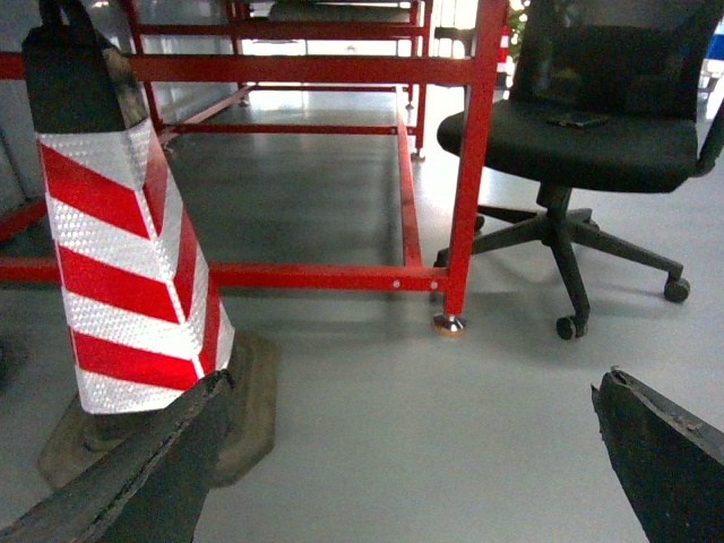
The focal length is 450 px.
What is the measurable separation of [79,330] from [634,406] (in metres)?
0.72

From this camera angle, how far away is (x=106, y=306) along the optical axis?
0.63 metres

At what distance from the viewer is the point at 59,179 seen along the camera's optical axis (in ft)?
1.83

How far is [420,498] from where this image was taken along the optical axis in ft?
2.29

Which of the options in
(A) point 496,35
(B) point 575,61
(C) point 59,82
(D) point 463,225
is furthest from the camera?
(B) point 575,61

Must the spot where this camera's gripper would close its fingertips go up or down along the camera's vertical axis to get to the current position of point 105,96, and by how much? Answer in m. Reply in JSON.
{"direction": "up", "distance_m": 0.242}

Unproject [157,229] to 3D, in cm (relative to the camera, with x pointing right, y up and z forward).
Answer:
(-28.4, 7.1, 60.9)

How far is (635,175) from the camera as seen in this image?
0.81 m

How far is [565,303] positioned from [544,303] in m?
0.05

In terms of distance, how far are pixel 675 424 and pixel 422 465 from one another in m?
0.73

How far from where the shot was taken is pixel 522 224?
119.2cm

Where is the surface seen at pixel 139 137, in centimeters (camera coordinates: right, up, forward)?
(-29.9, 18.8, 58.9)

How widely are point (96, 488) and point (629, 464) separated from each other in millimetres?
94

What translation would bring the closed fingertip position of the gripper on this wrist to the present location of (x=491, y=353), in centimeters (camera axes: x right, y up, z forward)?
(25.9, -13.5, 88.3)

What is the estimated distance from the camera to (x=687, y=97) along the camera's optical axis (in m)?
1.03

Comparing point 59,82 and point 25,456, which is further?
point 25,456

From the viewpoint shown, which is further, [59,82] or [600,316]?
[600,316]

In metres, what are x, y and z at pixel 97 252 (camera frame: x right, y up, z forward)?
(-0.359, 0.038, 0.599)

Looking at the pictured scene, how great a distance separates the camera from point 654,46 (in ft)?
3.37

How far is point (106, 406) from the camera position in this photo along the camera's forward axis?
2.265 ft

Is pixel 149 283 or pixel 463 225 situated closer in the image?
pixel 149 283

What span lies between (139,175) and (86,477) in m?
0.59

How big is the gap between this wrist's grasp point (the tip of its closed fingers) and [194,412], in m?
0.04

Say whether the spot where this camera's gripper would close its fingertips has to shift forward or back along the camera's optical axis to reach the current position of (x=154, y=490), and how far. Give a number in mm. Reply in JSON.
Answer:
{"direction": "back", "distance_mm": 26}

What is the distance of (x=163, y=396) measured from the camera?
2.293 feet

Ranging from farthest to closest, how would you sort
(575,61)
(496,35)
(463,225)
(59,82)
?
(575,61) → (463,225) → (496,35) → (59,82)

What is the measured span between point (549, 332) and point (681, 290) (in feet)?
1.29
